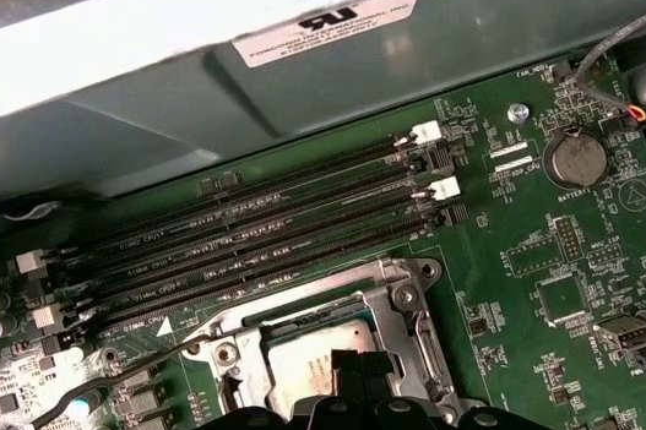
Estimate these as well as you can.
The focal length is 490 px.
Is the breadth of the coin battery smaller than 4 cm? (Y/N)
Y
How far from the triangle-in-circle sign at (636,196) is the white label at (326,23)?
roughly 16.6 cm
Find the depth of the coin battery.
roughly 18.0 cm
